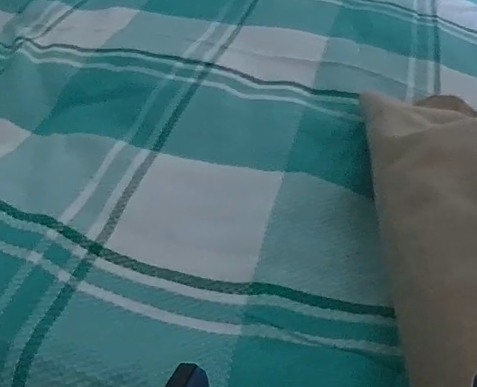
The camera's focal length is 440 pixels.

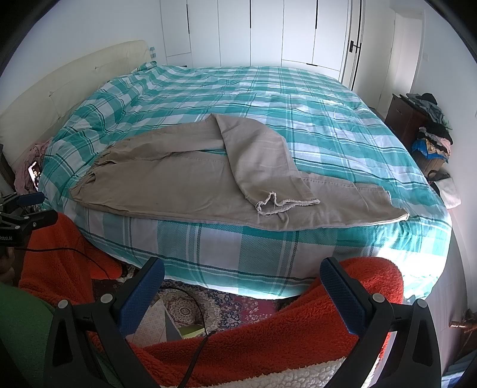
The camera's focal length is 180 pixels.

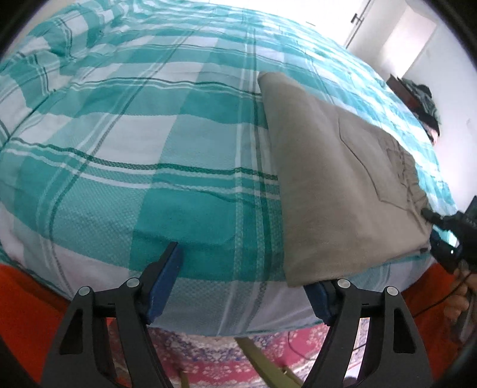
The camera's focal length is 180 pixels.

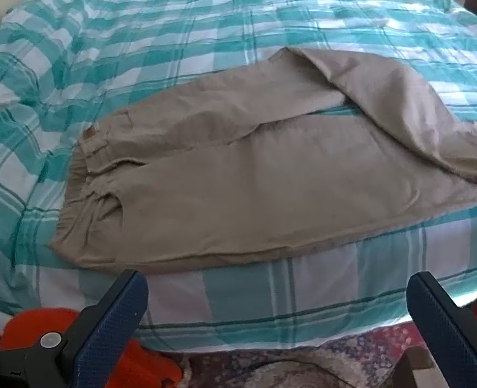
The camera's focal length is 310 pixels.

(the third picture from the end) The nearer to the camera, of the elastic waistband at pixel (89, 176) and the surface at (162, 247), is the surface at (162, 247).
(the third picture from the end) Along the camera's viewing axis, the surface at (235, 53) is 170.8 centimeters out.
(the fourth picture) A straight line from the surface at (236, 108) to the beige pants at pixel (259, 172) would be 13.6 centimeters long.
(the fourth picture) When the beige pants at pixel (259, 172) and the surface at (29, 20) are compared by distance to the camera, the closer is the beige pants at pixel (259, 172).
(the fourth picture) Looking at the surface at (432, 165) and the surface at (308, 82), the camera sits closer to the surface at (432, 165).
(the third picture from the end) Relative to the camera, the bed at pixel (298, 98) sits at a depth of 77.7 centimeters.
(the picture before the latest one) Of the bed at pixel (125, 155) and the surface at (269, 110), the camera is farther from the surface at (269, 110).
